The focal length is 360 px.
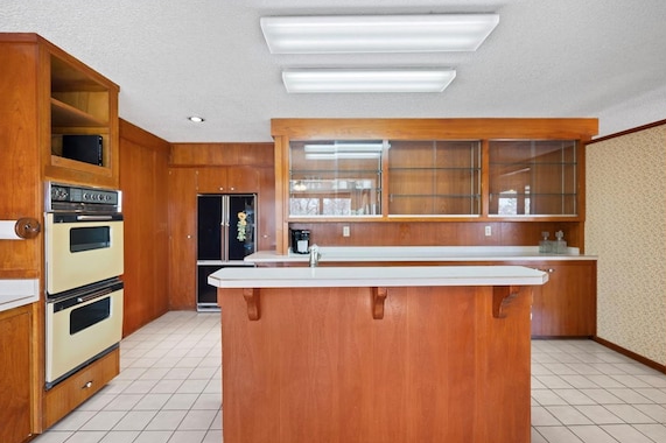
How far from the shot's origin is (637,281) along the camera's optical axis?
144 inches

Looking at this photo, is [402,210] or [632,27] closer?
[632,27]

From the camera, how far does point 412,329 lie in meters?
1.99

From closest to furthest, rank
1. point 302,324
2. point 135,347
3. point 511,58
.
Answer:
1. point 302,324
2. point 511,58
3. point 135,347

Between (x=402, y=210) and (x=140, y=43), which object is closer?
(x=140, y=43)

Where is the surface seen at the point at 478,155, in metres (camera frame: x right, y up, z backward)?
(1.71, 0.78, -4.33)

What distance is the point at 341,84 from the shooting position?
271cm

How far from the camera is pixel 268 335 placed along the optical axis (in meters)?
1.93

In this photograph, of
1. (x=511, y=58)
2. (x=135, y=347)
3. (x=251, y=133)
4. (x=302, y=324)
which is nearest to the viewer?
(x=302, y=324)

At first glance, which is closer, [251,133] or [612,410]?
[612,410]

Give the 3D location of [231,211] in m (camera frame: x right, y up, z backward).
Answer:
(-1.47, 0.14, -5.16)

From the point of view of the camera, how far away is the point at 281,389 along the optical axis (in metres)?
1.93

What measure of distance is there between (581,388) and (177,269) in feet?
15.9

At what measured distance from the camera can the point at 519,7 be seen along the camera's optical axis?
75.1 inches

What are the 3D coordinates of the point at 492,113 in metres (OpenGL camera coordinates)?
(1.70, 1.15, -3.93)

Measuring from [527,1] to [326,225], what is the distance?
3.22 meters

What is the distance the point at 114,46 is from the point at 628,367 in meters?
4.94

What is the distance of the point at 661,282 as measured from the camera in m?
3.41

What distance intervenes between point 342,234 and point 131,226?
2577mm

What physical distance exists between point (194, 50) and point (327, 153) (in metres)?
2.17

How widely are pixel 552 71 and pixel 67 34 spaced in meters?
3.28

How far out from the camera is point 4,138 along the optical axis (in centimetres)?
208

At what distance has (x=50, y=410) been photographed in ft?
7.22
